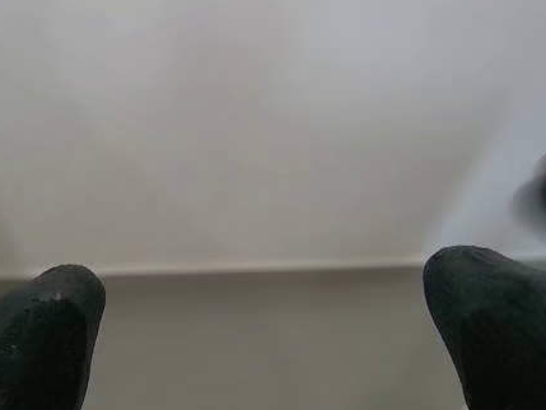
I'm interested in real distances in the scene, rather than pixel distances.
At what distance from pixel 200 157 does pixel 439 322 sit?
785 millimetres

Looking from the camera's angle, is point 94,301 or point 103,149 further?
point 103,149

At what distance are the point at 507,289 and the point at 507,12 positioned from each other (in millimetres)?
912

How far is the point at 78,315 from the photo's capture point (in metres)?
0.083

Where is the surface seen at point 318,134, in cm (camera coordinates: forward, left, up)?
(90.5, -7.7, 12.0)

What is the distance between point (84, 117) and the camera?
2.529 feet

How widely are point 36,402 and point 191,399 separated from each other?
0.866m

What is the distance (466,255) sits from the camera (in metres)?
0.099

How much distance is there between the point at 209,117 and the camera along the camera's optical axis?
0.824 metres

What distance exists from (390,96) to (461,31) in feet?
0.476

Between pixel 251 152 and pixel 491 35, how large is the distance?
1.431ft

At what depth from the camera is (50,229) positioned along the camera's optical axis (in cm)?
86.0

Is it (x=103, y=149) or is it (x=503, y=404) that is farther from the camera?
(x=103, y=149)

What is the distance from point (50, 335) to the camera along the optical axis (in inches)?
2.88

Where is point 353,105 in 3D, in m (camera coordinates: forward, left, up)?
(0.888, -0.133, 0.166)

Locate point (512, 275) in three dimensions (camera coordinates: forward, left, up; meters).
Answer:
(0.086, -0.038, -0.011)

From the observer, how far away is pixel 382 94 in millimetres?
893

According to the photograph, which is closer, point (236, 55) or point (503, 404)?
point (503, 404)

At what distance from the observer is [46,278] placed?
0.300 feet

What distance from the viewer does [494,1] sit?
2.791 ft

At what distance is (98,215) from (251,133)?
0.296 m
